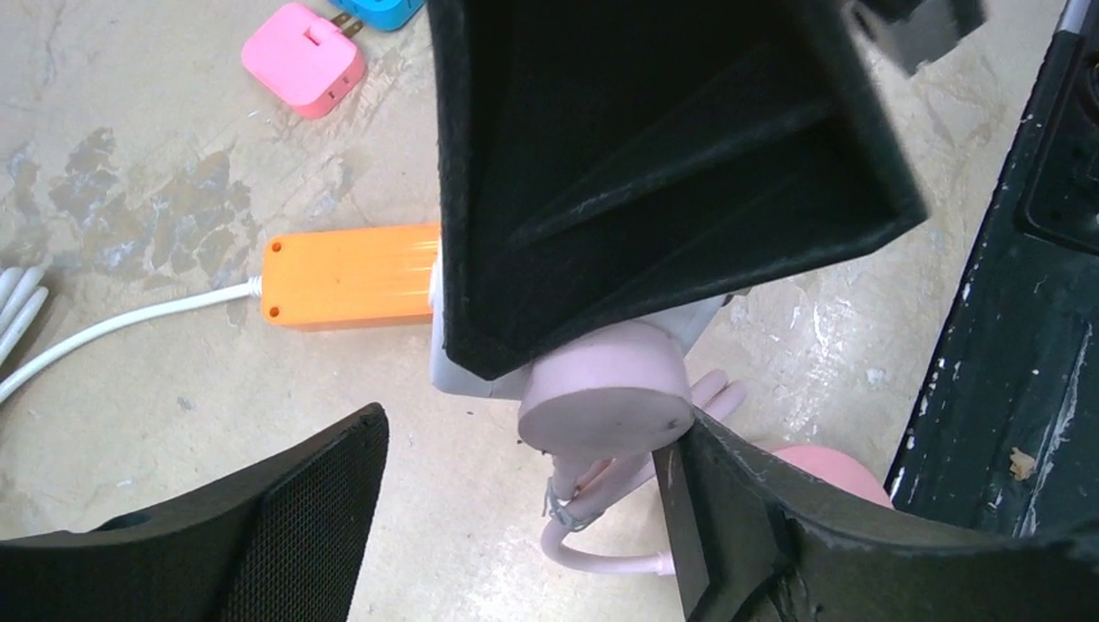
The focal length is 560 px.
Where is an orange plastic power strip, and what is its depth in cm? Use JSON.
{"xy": [345, 277], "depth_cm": 29.6}
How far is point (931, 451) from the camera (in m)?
0.289
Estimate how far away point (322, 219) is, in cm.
33.8
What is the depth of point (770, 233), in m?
0.077
